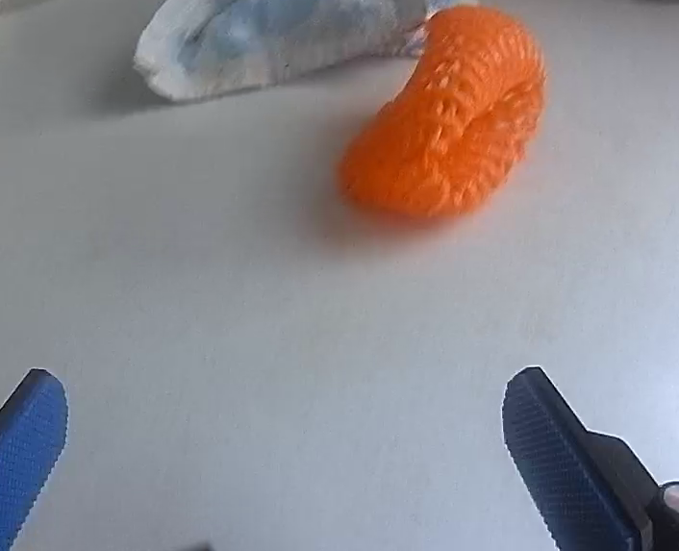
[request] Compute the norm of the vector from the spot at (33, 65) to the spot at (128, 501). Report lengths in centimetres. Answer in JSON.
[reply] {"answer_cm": 27.6}
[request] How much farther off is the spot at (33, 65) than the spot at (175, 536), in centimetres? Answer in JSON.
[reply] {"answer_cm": 13.9}
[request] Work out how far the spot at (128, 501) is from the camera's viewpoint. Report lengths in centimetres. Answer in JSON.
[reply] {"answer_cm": 18.7}
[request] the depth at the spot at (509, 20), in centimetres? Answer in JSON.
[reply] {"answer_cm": 21.5}
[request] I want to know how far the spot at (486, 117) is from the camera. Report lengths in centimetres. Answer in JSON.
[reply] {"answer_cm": 22.5}
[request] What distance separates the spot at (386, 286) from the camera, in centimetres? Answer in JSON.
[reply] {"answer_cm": 22.9}
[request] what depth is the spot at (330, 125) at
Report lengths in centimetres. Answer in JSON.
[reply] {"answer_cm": 27.6}
